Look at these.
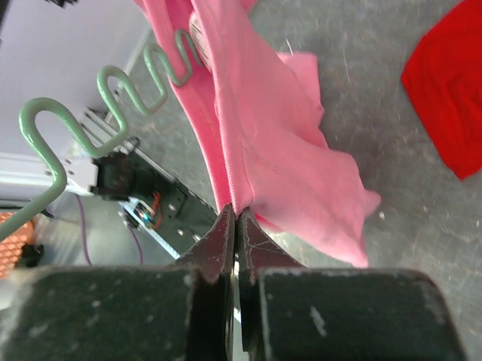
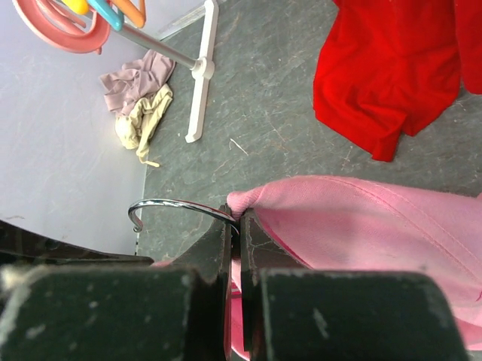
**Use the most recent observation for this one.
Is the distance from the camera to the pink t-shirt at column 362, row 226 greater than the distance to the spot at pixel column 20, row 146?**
No.

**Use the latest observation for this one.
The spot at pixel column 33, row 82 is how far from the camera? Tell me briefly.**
It's roughly 73.9 cm from the lens.

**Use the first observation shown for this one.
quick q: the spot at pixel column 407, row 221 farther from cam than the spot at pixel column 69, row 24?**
No.

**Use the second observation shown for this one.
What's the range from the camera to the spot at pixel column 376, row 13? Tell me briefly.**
40.8 cm.

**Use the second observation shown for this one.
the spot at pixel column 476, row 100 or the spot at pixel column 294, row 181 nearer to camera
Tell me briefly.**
The spot at pixel column 294, row 181, by the look of it.

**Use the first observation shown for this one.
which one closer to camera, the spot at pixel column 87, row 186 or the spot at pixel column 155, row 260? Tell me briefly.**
The spot at pixel column 87, row 186, I think.

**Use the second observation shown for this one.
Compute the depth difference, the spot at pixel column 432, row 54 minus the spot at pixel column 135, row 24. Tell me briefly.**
The spot at pixel column 432, row 54 is farther by 8.7 cm.

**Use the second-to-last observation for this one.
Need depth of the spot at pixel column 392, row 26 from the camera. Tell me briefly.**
Depth: 44.9 cm.

